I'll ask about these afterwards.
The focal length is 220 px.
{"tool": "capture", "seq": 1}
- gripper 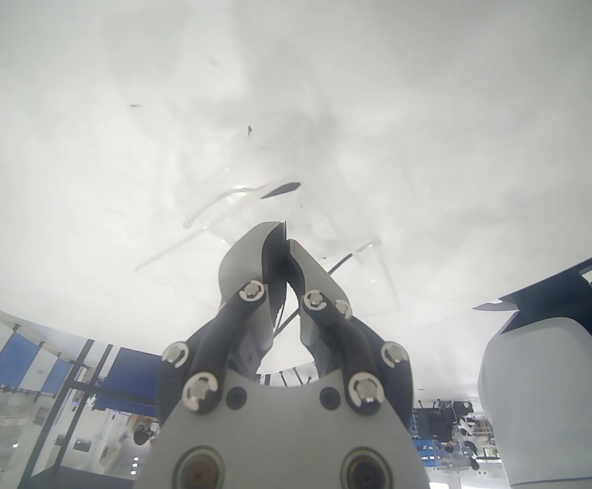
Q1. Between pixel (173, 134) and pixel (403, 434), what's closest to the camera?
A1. The nearer one is pixel (403, 434).

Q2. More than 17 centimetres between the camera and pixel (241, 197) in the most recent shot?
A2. No

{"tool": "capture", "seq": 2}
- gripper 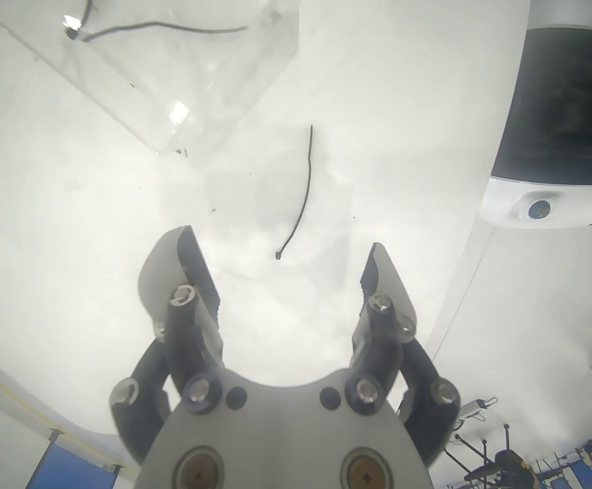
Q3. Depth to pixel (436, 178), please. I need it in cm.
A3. 14.7 centimetres, roughly.

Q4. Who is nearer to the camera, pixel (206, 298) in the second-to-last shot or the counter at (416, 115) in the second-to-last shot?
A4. Closer: the counter at (416, 115) in the second-to-last shot

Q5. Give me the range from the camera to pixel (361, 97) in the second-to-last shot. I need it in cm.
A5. I'd estimate 7.8 centimetres.

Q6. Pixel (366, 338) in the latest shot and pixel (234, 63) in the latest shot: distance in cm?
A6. Around 14.6 centimetres.

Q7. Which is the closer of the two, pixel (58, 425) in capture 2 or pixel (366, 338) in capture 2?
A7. Pixel (366, 338) in capture 2, it seems.

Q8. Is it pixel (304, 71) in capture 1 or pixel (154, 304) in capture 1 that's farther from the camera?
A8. That's pixel (154, 304) in capture 1.

